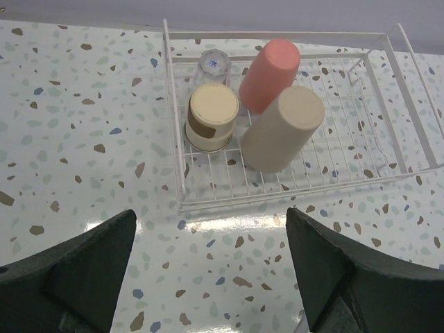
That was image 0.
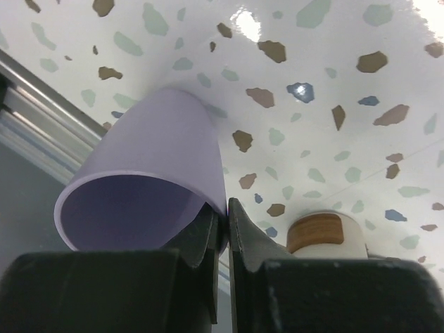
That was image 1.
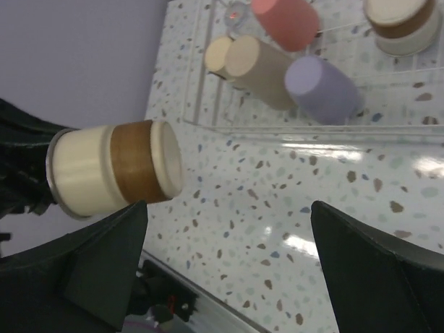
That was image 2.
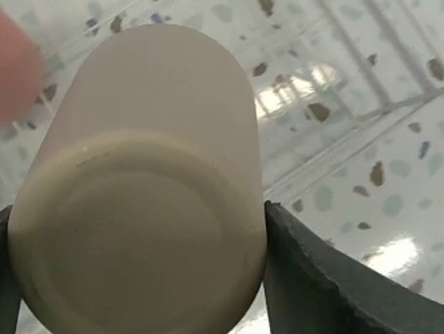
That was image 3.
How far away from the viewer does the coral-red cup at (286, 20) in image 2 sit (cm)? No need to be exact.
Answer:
42
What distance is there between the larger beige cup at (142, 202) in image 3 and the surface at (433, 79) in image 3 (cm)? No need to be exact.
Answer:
41
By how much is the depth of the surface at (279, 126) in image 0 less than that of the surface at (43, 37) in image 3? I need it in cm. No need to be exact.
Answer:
9
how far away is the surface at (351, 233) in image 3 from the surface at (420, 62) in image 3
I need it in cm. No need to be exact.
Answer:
16
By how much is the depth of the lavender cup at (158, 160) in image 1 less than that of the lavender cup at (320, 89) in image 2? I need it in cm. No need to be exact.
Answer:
23
